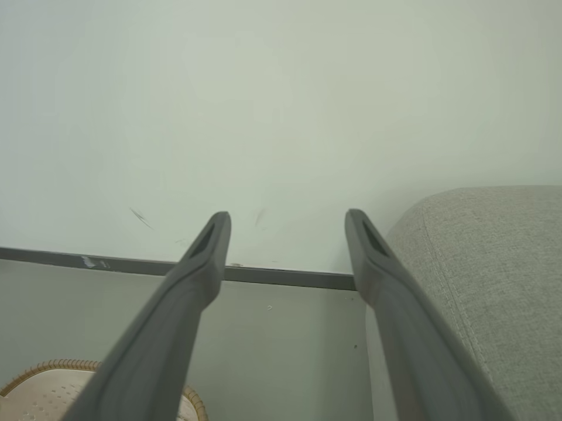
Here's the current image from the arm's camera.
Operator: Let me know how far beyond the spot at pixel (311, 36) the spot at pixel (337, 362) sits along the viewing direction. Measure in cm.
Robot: Looks like 14.4cm.
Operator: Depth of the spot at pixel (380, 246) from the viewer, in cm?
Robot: 8.7cm, roughly.
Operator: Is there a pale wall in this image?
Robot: Yes
